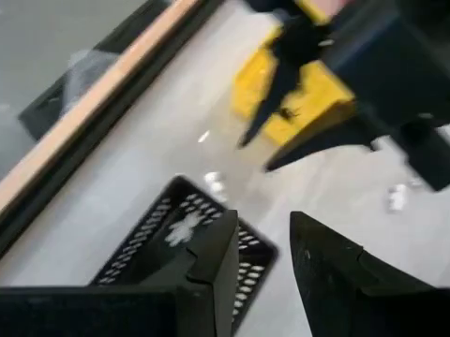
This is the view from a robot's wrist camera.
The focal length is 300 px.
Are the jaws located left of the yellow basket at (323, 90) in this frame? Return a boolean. True
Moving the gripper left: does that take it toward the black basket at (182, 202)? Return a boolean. True
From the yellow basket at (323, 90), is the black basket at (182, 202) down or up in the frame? Down
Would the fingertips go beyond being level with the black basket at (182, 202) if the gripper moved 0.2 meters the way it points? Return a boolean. True
